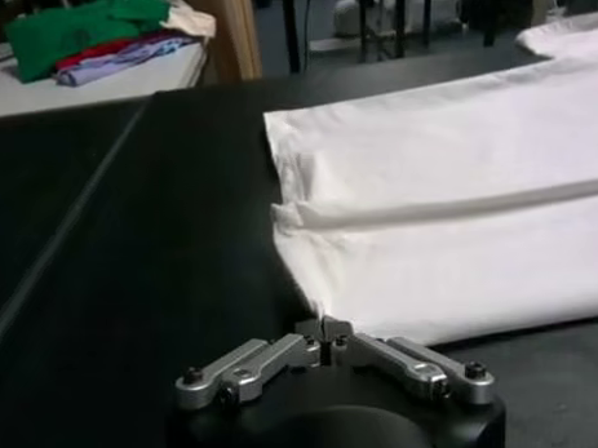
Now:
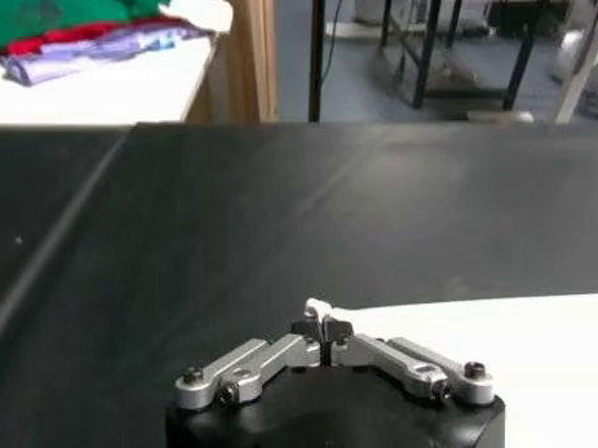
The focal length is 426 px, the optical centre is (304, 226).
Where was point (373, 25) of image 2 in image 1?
[353, 36]
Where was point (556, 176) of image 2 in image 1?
[436, 79]
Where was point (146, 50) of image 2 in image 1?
[154, 56]
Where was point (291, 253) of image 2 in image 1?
[260, 134]
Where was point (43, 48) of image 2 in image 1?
[82, 61]
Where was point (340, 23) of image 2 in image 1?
[322, 39]
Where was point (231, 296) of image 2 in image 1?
[225, 155]
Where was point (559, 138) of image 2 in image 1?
[445, 60]
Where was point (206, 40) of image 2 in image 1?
[197, 45]
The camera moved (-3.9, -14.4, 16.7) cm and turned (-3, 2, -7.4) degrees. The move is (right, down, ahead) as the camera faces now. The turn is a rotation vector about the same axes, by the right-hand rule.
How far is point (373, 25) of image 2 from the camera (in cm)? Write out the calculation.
In image 1: (353, 36)
Lens distortion: small
Without the rotation = (353, 36) rotated by (3, -2, 7.4) degrees = (365, 17)
Disparity in x = 365 - 373 = -8 px, too small to triangulate
Depth by eye: about 338.4 cm
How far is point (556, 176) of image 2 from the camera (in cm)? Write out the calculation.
In image 1: (436, 79)
Lens distortion: small
Without the rotation = (436, 79) rotated by (3, -2, 7.4) degrees = (442, 73)
Disparity in x = 442 - 556 = -114 px
Pixels from centre = 442 - 304 = 138 px
Depth = (focal length * move right - pixels from centre * move ahead) / disparity = (426 * (-3.9) - 138 * 16.7) / (-114) = (-1661.4 - 2304.6) / (-114) = -3966 / (-114) = 34.8 cm
